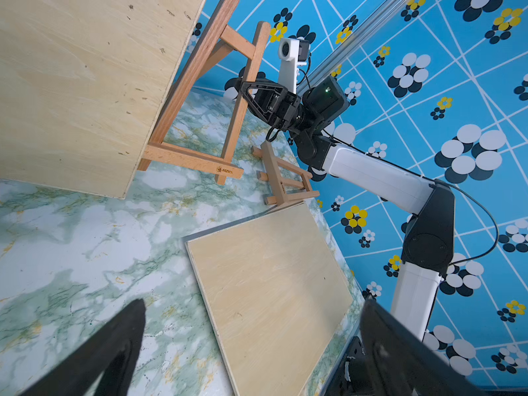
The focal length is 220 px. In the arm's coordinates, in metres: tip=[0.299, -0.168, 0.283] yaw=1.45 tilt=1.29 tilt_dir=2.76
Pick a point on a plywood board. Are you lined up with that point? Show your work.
Plywood board: pixel (41, 85)
Spot straight below the gripper: (89, 363)
Gap right in the picture ≈ -0.148 m
Gap up in the picture ≈ 0.172 m
Picture right, in the arm's axes = (cos(yaw), sin(yaw)) = (cos(1.45), sin(1.45)) = (0.121, 0.993)
Picture up, in the arm's axes = (-sin(yaw), cos(yaw)) = (-0.993, 0.121)
Move = gap right × picture right + gap up × picture up = -0.148 × (0.121, 0.993) + 0.172 × (-0.993, 0.121) = (-0.189, -0.126) m
Goal = tip + move = (0.299, -0.168) + (-0.189, -0.126) = (0.110, -0.294) m
Distance to move = √((-0.189)² + (-0.126)²) = 0.227 m
Lined up (within 0.02 m)? 0.227 ≥ 0.02, so no
